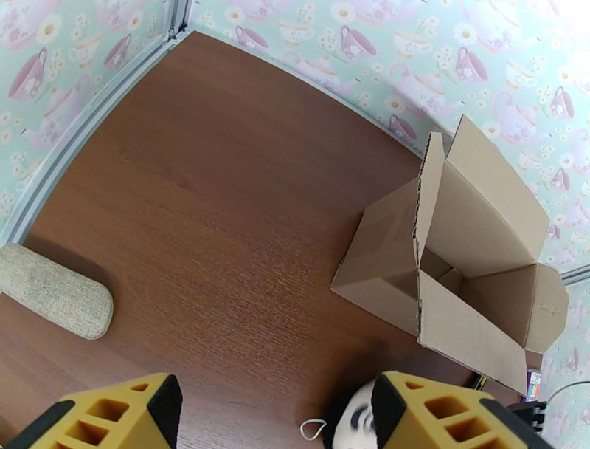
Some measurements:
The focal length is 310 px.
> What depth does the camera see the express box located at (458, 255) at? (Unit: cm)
approx. 42.1 cm
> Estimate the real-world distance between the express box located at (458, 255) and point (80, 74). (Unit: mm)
approx. 618 mm
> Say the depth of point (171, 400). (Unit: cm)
approx. 8.0 cm
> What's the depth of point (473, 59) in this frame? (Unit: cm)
approx. 34.1 cm
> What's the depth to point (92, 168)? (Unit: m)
approx. 0.322 m
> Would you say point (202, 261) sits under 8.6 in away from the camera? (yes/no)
no
